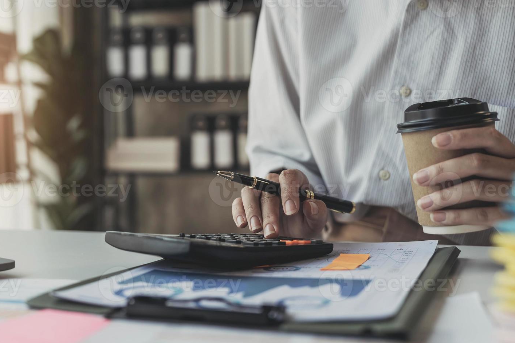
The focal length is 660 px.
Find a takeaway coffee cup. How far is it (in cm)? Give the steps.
Pixel: (430, 155)
Endpoints: (437, 233), (443, 101)
Apparent span = √((443 − 437)² + (233 − 101)²) = 132 px
Actual span ≈ 11.3 cm
Depth = focal length × actual span / apparent span = 660 × 11.3 / 132 = 56.5 cm
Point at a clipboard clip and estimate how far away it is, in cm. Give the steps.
Pixel: (203, 311)
Endpoints: (126, 305), (285, 315)
Apparent span = √((285 − 126)² + (315 − 305)²) = 159 px
Actual span ≈ 9.2 cm
Depth = focal length × actual span / apparent span = 660 × 9.2 / 159 = 38.2 cm
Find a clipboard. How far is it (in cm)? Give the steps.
Pixel: (355, 329)
Endpoints: (34, 307), (433, 300)
Apparent span = √((433 − 34)² + (307 − 300)²) = 399 px
Actual span ≈ 22.7 cm
Depth = focal length × actual span / apparent span = 660 × 22.7 / 399 = 37.5 cm
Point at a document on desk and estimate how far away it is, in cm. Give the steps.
Pixel: (281, 283)
Endpoints: (55, 292), (421, 272)
Apparent span = √((421 − 55)² + (292 − 272)²) = 367 px
Actual span ≈ 24.8 cm
Depth = focal length × actual span / apparent span = 660 × 24.8 / 367 = 44.6 cm
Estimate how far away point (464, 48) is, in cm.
82.0
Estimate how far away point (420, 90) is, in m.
0.843
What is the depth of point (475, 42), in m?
0.819
